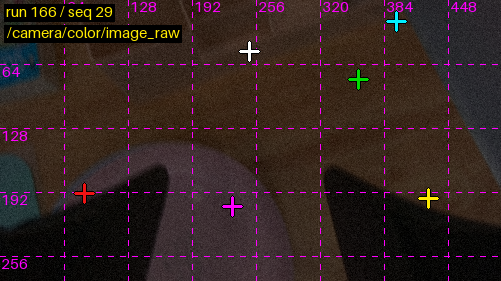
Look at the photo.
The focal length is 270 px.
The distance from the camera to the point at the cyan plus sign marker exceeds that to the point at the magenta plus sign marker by 68mm.
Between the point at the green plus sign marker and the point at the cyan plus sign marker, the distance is 96mm.
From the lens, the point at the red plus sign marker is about 230mm away.
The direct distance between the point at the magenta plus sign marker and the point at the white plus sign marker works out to 160mm.
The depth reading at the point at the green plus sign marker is 312mm.
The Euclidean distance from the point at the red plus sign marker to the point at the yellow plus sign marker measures 330mm.
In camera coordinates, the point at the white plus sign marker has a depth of 283mm.
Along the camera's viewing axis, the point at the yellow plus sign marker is 279mm out.
